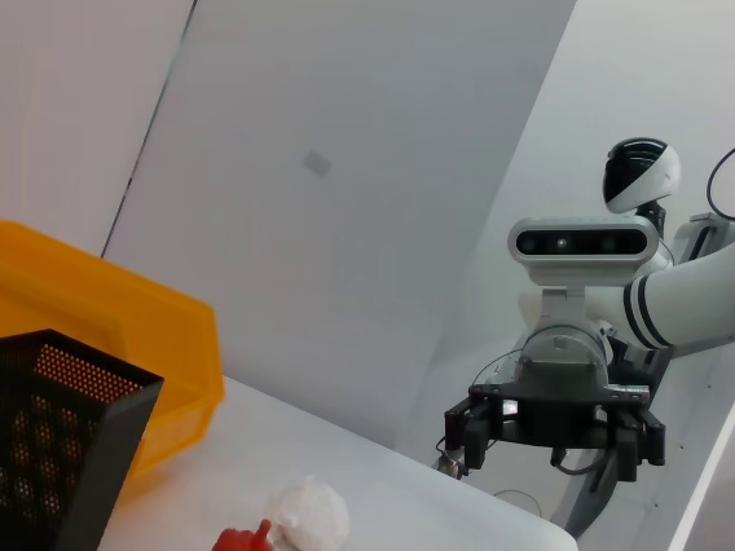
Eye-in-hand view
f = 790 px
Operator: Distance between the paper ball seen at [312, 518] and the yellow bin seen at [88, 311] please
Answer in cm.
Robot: 20.7 cm
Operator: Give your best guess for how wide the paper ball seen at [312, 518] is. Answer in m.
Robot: 0.059 m
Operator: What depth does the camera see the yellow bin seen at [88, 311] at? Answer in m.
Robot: 0.472 m
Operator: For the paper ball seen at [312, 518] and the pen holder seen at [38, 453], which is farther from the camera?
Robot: the paper ball
